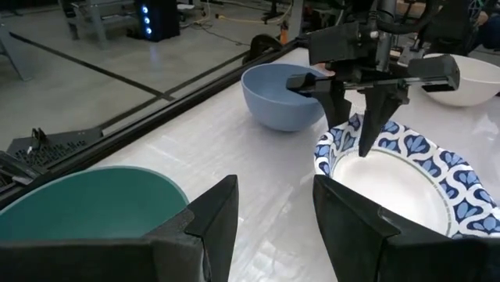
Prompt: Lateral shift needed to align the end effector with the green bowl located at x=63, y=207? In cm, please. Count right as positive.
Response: -17.4

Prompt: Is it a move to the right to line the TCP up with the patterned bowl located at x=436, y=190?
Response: Yep.

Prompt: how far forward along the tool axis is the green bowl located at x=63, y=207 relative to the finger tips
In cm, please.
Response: 8.7

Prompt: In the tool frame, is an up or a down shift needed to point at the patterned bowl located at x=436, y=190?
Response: down

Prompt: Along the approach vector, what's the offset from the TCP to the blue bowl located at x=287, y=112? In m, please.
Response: 0.263

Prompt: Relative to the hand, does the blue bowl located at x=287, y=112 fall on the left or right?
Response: right

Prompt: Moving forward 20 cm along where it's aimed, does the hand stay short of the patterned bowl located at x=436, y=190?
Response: Nope.

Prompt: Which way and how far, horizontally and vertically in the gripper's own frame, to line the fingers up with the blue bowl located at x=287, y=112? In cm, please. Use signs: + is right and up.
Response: (3.9, -2.9)

